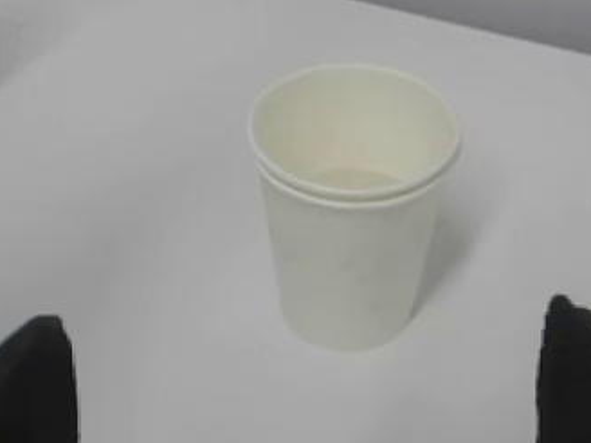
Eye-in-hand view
**Question:** From this vantage point, how far off is the cup at (352, 206)? Use centimetres.
**Answer:** 27.7 cm.

**Question:** Distance, the spot at (301, 103) to the cup at (352, 206)? Use centimetres.
**Answer:** 6.2 cm.

**Question:** Give me the range from the camera to the spot at (364, 328). Use centimetres.
**Answer:** 32.9 cm.

**Question:** Tell me the distance from the viewpoint to the spot at (139, 281). Use centimetres.
**Answer:** 37.2 cm.

**Question:** If you stretched a string from the spot at (507, 406) straight to the spot at (363, 337), how long would it be? Use centimetres.
**Answer:** 5.7 cm.

**Question:** Could you tell me how far apart the spot at (546, 134) and the spot at (339, 107) really are? Use centimetres.
**Answer:** 15.7 cm.

**Question:** Which is nearer to the camera, would you say: the spot at (301, 103) or the spot at (546, 134)?
**Answer:** The spot at (301, 103).

